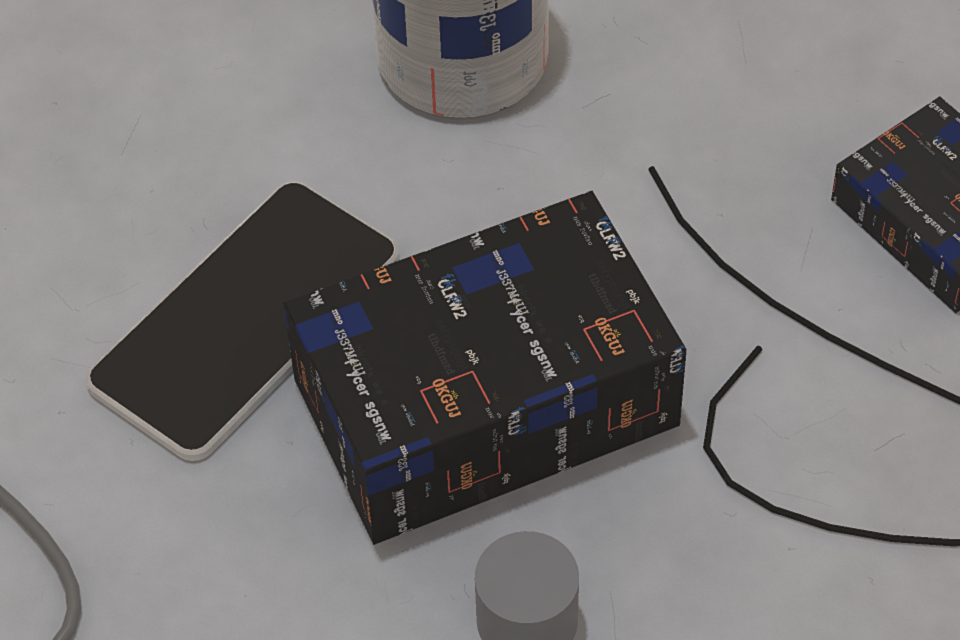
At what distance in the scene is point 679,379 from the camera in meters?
1.120

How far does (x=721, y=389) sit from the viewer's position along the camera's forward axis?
1162mm

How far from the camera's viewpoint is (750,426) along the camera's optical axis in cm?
115.4

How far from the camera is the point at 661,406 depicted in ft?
3.716

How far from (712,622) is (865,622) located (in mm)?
67

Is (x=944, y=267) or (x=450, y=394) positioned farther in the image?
(x=944, y=267)

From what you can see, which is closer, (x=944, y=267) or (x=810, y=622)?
(x=810, y=622)

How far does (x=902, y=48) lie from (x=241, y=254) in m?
0.359

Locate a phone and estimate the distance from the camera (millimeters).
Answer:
(233, 321), 1184 millimeters

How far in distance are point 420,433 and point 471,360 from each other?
0.044 metres

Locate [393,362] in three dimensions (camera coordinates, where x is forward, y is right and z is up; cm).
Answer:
(110.0, -3.8, -1.9)

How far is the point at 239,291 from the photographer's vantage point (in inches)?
46.99

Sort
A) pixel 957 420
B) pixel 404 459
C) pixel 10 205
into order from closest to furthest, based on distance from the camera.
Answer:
pixel 404 459
pixel 957 420
pixel 10 205

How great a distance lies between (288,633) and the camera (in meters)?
1.097

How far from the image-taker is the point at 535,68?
4.119ft

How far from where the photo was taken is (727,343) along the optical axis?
3.874 feet

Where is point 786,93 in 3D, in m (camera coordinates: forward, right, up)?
(1.268, 0.156, 0.115)

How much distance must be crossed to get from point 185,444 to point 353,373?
99 millimetres
